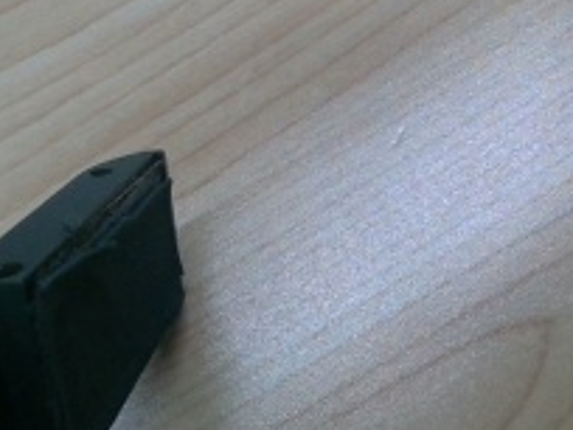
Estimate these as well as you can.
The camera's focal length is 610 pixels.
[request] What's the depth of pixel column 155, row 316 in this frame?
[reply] 3.5 inches
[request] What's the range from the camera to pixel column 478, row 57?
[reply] 4.6 inches
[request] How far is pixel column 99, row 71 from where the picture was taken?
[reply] 4.9 inches
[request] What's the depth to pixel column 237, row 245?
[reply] 4.2 inches
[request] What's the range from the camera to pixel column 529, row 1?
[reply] 4.8 inches
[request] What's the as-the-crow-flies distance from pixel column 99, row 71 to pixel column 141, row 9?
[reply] 0.7 inches
